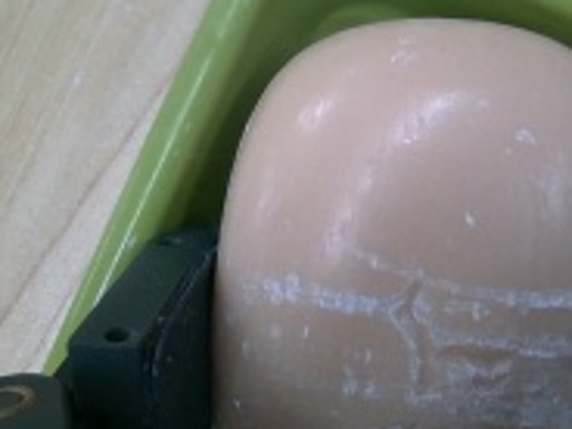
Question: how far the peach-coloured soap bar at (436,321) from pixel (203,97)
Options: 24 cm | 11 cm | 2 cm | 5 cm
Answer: 5 cm

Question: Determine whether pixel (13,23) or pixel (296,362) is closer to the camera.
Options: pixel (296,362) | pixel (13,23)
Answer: pixel (296,362)

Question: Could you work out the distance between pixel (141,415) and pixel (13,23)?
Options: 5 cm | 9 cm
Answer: 9 cm

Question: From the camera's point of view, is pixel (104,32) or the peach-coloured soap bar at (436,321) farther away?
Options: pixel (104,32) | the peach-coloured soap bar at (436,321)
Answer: pixel (104,32)

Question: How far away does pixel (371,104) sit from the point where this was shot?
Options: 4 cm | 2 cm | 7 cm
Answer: 7 cm

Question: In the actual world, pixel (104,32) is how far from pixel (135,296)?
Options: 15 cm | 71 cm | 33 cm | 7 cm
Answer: 7 cm

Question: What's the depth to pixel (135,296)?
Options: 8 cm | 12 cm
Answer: 8 cm

